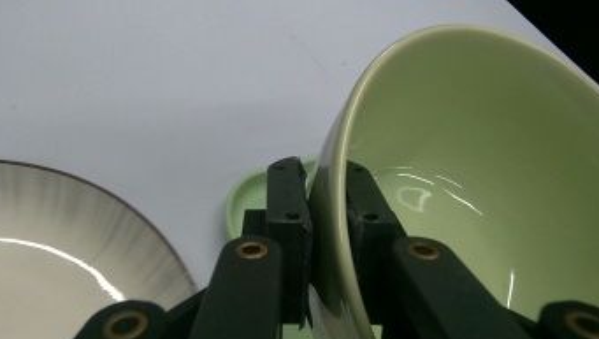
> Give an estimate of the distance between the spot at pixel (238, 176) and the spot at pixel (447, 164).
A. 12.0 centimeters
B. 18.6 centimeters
A
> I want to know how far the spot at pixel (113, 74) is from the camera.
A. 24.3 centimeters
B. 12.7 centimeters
A
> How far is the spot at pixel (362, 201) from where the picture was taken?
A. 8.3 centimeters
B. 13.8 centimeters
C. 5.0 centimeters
A
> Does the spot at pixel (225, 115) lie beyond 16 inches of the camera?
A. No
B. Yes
A
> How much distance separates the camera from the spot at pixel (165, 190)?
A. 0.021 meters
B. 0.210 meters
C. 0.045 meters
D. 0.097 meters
B
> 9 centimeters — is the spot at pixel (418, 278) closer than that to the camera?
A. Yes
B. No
A
